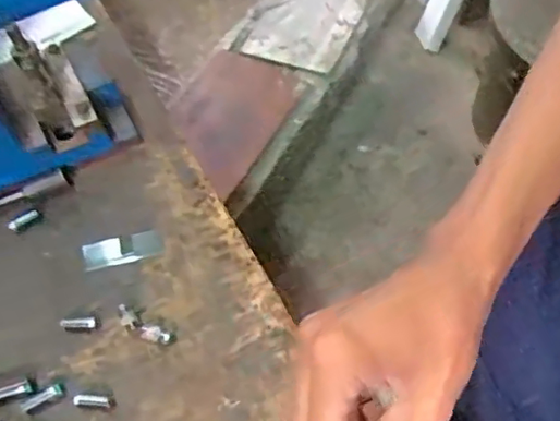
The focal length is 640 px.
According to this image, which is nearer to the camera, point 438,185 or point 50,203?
point 50,203

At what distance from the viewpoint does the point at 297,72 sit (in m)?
1.55

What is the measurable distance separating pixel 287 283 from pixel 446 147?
551 mm

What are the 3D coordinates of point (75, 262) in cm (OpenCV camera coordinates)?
(-16.9, 4.3, 56.6)

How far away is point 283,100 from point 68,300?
1044 millimetres

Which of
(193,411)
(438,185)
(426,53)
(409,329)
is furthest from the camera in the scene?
(426,53)

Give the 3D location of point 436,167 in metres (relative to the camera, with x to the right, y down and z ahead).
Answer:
(0.366, -0.101, 1.445)

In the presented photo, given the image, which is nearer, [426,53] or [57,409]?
[57,409]

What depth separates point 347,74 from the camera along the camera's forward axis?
160.7 cm

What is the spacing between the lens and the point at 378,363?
0.28 m

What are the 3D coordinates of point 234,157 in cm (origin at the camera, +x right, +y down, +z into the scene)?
(-9.7, -12.1, 146.9)

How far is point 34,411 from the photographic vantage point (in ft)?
1.63

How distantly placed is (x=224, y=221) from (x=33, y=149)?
0.559ft

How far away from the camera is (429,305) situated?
0.29 metres

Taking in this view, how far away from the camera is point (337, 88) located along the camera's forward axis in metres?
1.55

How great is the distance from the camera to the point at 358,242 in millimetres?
1345

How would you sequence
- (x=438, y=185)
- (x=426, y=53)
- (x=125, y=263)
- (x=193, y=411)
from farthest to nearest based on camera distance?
1. (x=426, y=53)
2. (x=438, y=185)
3. (x=125, y=263)
4. (x=193, y=411)

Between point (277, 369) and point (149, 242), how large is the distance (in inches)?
6.25

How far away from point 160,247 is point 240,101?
0.97m

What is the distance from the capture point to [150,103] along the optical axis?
0.66 metres

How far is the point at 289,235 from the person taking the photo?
135.6cm

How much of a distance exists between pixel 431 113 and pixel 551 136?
1.29 m

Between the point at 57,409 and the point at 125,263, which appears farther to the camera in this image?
the point at 125,263
